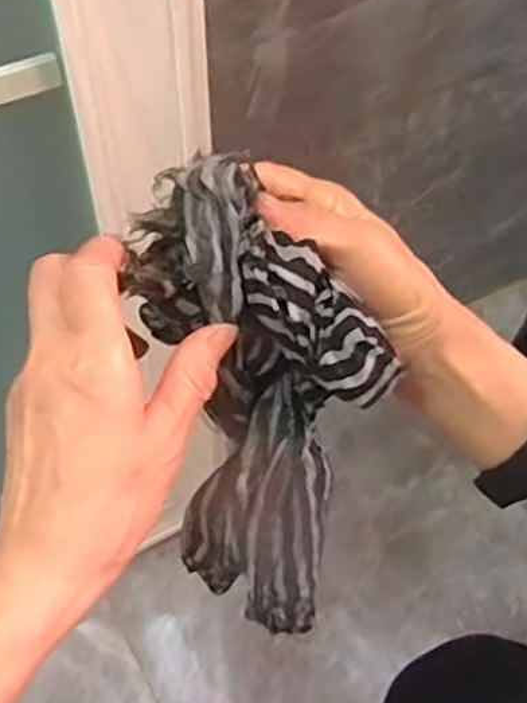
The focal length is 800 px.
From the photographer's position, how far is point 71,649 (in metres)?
0.775

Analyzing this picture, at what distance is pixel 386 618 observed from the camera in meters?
0.800

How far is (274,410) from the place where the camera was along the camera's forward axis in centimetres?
36.7

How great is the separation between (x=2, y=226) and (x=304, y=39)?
0.883 feet

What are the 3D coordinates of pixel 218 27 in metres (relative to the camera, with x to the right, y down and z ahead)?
(-0.031, -0.220, 0.556)

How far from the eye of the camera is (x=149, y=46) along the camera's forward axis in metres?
0.410

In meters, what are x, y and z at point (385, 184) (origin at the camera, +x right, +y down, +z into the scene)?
(0.116, -0.158, 0.772)

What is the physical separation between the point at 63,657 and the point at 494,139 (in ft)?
2.200

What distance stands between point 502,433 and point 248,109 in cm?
34.3

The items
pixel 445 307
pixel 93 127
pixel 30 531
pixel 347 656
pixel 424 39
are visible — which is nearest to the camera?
pixel 30 531

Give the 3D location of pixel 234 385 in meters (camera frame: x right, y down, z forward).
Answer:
(-0.013, 0.015, 0.352)

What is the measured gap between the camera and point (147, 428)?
30.1 cm

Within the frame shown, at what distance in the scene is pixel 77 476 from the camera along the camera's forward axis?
0.937ft

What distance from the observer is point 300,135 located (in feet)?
2.172

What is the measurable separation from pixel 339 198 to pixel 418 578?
0.547 meters

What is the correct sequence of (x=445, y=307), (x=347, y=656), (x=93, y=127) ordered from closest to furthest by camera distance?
(x=445, y=307) → (x=93, y=127) → (x=347, y=656)

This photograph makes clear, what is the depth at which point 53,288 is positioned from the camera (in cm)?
31.3

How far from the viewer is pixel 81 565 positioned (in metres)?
0.280

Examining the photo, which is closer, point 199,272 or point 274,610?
point 199,272

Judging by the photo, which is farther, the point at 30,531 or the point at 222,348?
the point at 222,348

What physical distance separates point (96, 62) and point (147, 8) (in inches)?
1.41

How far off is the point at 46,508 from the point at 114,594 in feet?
1.841

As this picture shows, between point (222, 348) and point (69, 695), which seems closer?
point (222, 348)
